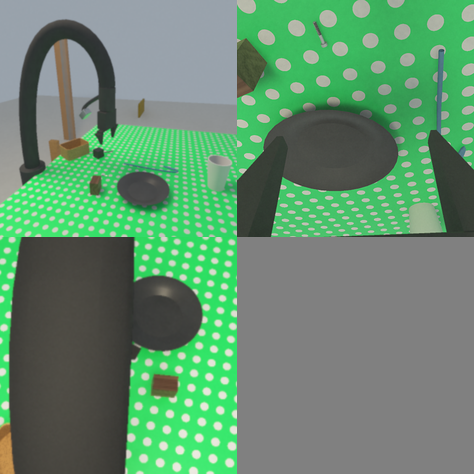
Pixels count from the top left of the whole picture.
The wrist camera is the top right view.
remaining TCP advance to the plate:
113 millimetres
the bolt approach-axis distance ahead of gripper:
119 millimetres
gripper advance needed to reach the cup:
80 millimetres
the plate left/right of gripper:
left
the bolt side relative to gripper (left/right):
left
